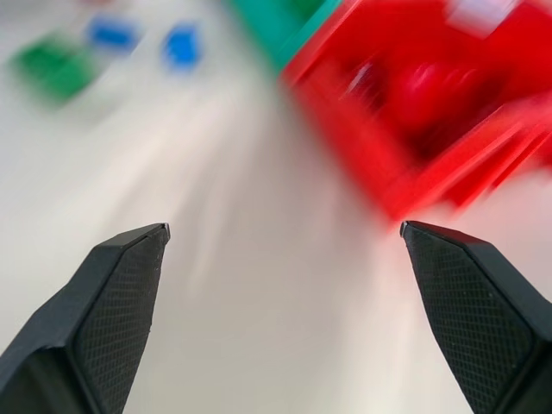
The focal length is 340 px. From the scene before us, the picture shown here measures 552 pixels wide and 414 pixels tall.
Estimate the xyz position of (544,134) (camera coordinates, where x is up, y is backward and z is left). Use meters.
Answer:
(0.029, -0.135, -0.110)

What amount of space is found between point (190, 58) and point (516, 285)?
0.242 meters

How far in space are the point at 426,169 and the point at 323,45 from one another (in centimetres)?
9.7

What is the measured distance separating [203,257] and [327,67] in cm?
13.2

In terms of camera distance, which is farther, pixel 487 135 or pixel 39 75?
pixel 39 75

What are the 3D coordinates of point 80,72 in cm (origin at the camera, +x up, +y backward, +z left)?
(8.6, -21.6, 12.2)

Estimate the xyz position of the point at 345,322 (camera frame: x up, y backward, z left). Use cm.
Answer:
(-5.2, -15.3, -3.3)

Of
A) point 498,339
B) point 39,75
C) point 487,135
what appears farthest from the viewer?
point 39,75

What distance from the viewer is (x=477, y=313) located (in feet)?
0.222

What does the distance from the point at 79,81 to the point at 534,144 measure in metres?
0.252

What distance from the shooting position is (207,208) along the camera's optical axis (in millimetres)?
188

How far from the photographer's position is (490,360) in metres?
0.064

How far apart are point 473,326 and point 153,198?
0.529 ft

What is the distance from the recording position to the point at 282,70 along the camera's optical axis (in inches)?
8.39

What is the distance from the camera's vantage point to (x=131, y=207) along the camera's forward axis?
18.2 centimetres

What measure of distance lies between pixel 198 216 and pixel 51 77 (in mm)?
126

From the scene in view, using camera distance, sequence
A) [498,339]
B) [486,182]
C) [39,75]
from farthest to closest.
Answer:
[39,75], [486,182], [498,339]

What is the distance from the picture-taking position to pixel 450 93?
7.38 inches

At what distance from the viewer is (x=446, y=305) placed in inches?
3.09

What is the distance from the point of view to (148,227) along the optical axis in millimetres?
92

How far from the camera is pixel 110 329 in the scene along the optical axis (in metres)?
0.065

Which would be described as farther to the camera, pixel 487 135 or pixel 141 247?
pixel 487 135
